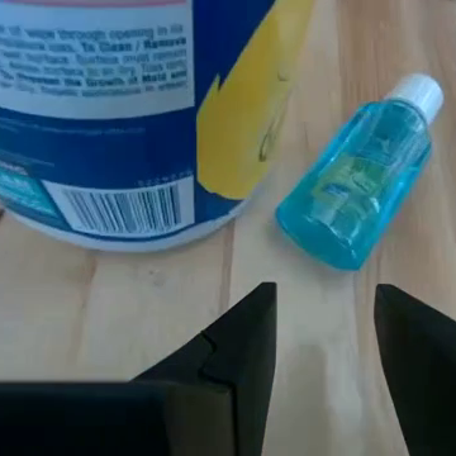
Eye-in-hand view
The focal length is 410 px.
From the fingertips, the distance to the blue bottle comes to 1.9in.
